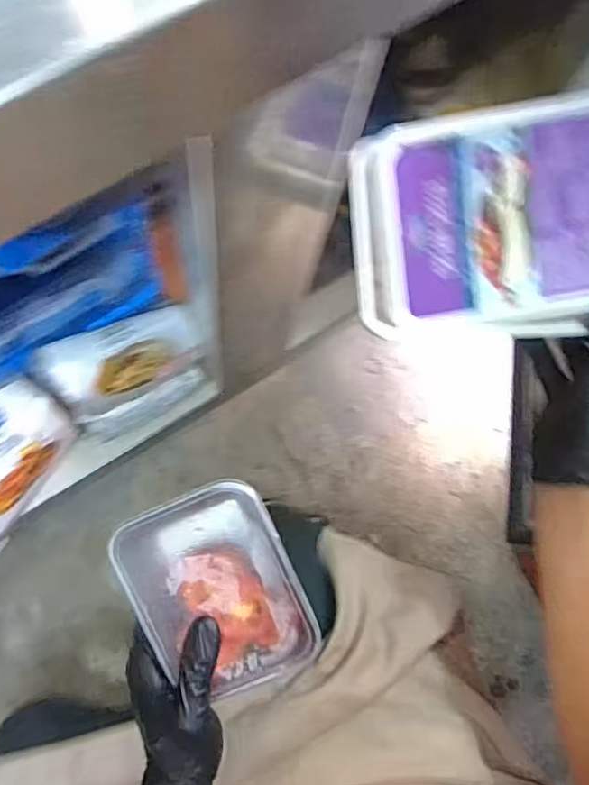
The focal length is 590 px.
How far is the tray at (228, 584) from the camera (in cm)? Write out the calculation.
Edges: (172, 501), (252, 687)
True size: about 13.7 cm
Size in pixels = sqrt((252 - 172)^2 + (687 - 501)^2) = 202 px
Depth = focal length * true size / size in pixels = 590 * 13.7 / 202 = 40.0 cm
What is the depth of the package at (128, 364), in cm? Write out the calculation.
Edges: (34, 378), (196, 326)
True size: about 19.0 cm
Size in pixels = sqrt((196 - 34)^2 + (378 - 326)^2) = 170 px
Depth = focal length * true size / size in pixels = 590 * 19.0 / 170 = 65.9 cm
